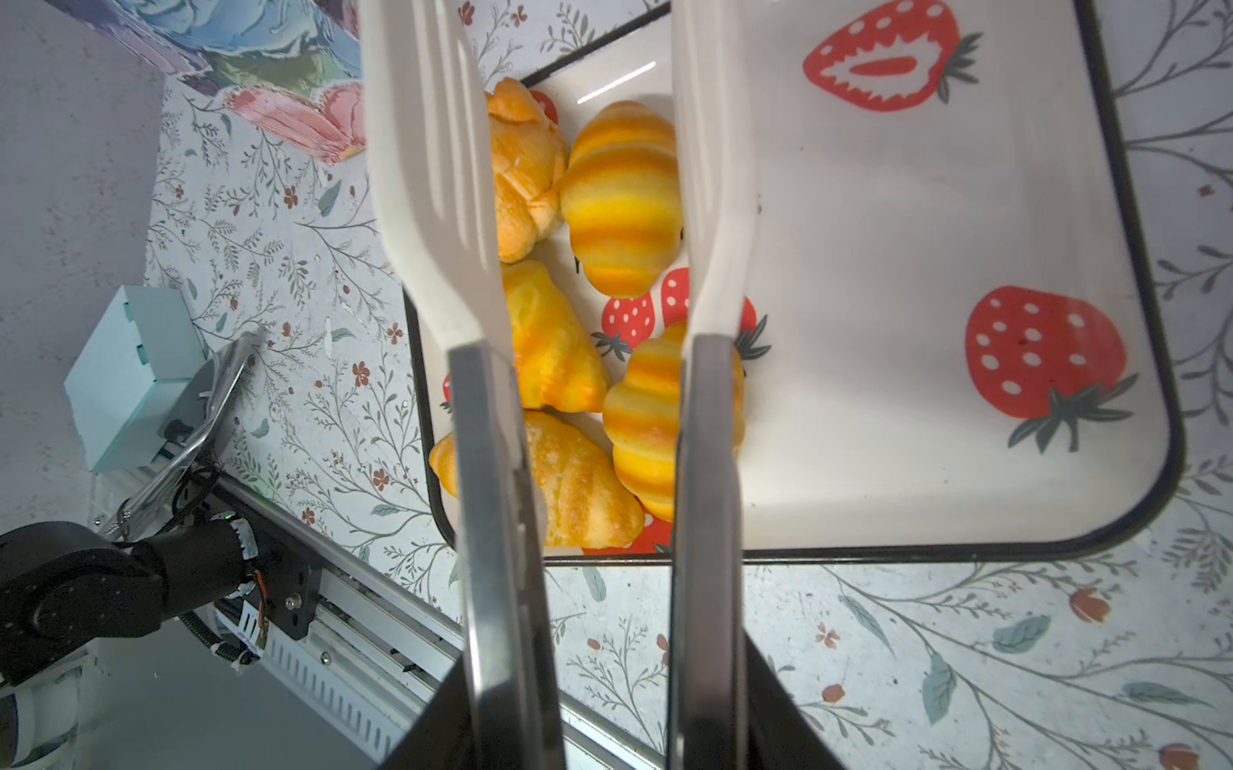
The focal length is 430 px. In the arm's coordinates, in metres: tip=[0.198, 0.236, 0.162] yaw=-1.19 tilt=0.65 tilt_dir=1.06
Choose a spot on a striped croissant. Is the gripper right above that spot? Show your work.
Striped croissant: pixel (562, 375)
Going straight down, the gripper lands at: (726, 484)
Error right in the picture ~ -0.077 m
Error up in the picture ~ 0.052 m
Picture right, in the arm's axes = (cos(yaw), sin(yaw)) = (cos(-1.19), sin(-1.19)) = (0.372, -0.928)
Picture up, in the arm's axes = (-sin(yaw), cos(yaw)) = (0.928, 0.372)
Move = error right * picture right + error up * picture up = -0.077 * (0.372, -0.928) + 0.052 * (0.928, 0.372) = (0.020, 0.091) m
Target = tip + move = (0.198, 0.236) + (0.020, 0.091) = (0.218, 0.327) m
Distance to move = sqrt(0.020**2 + 0.091**2) = 0.093 m
Lined up (within 0.02 m)? 0.093 >= 0.02, so no
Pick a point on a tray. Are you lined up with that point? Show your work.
Tray: pixel (952, 325)
Going straight down, the gripper lands at: (726, 484)
Error right in the picture ~ 0.097 m
Error up in the picture ~ 0.072 m
Picture right, in the arm's axes = (cos(yaw), sin(yaw)) = (cos(-1.19), sin(-1.19)) = (0.372, -0.928)
Picture up, in the arm's axes = (-sin(yaw), cos(yaw)) = (0.928, 0.372)
Move = error right * picture right + error up * picture up = 0.097 * (0.372, -0.928) + 0.072 * (0.928, 0.372) = (0.103, -0.063) m
Target = tip + move = (0.198, 0.236) + (0.103, -0.063) = (0.301, 0.173) m
Distance to move = sqrt(0.103**2 + (-0.063)**2) = 0.121 m
Lined up (within 0.02 m)? 0.121 >= 0.02, so no
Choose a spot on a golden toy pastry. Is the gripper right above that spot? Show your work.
Golden toy pastry: pixel (623, 212)
Going straight down, the gripper lands at: (726, 484)
Error right in the picture ~ -0.038 m
Error up in the picture ~ 0.123 m
Picture right, in the arm's axes = (cos(yaw), sin(yaw)) = (cos(-1.19), sin(-1.19)) = (0.372, -0.928)
Picture up, in the arm's axes = (-sin(yaw), cos(yaw)) = (0.928, 0.372)
Move = error right * picture right + error up * picture up = -0.038 * (0.372, -0.928) + 0.123 * (0.928, 0.372) = (0.100, 0.081) m
Target = tip + move = (0.198, 0.236) + (0.100, 0.081) = (0.298, 0.317) m
Distance to move = sqrt(0.100**2 + 0.081**2) = 0.129 m
Lined up (within 0.02 m)? 0.129 >= 0.02, so no
